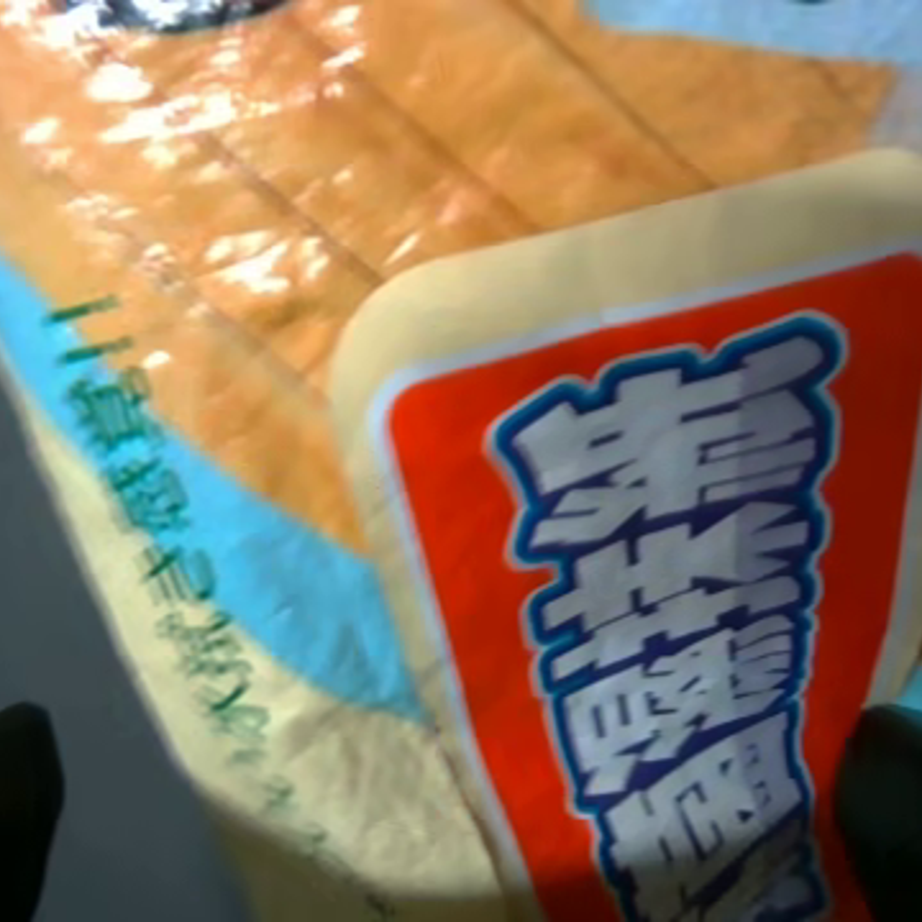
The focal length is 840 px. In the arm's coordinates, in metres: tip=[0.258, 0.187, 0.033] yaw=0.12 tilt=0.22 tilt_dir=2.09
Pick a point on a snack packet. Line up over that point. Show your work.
Snack packet: at (692, 513)
Where the gripper would land: (433, 756)
Gap right in the image ≈ 0.023 m
Gap up in the image ≈ 0.035 m
Image right, in the arm's axes = (cos(yaw), sin(yaw)) = (cos(0.12), sin(0.12)) = (0.993, 0.120)
Image up, in the arm's axes = (-sin(yaw), cos(yaw)) = (-0.120, 0.993)
Move = gap right × image right + gap up × image up = 0.023 × (0.993, 0.120) + 0.035 × (-0.120, 0.993) = (0.019, 0.038) m
Goal = tip + move = (0.258, 0.187) + (0.019, 0.038) = (0.277, 0.225) m
Length of the move = √(0.019² + 0.038²) = 0.042 m
Lined up already (within 0.02 m)? 0.042 ≥ 0.02, so no
